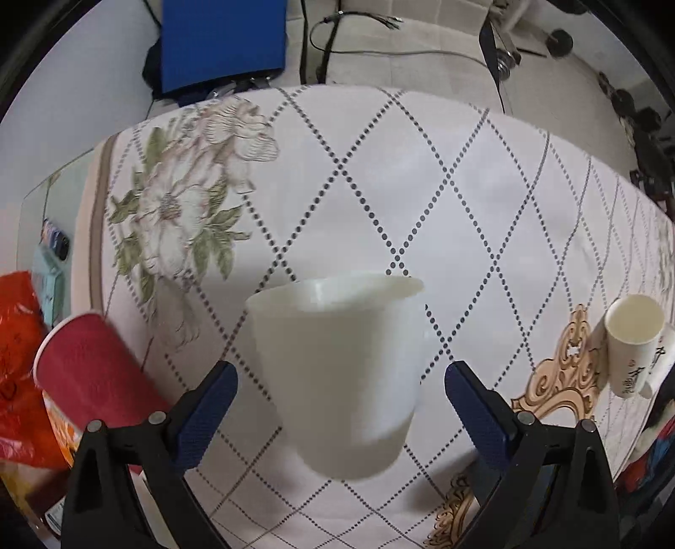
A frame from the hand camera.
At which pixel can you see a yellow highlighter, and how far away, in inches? I'd need a view that shows the yellow highlighter, and this one doesn't.
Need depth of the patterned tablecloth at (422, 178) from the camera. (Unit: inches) 5.4 in
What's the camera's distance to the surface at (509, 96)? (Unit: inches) 5.1 in
